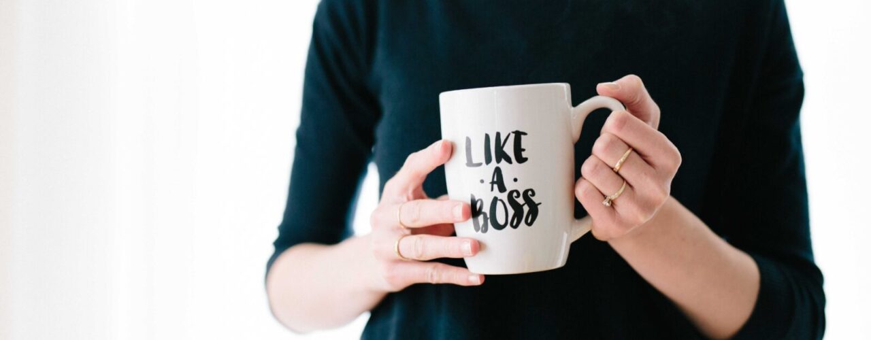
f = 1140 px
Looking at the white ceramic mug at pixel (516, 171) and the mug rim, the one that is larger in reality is the white ceramic mug.
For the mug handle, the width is 4 centimeters.
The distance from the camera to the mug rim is 79 centimeters.
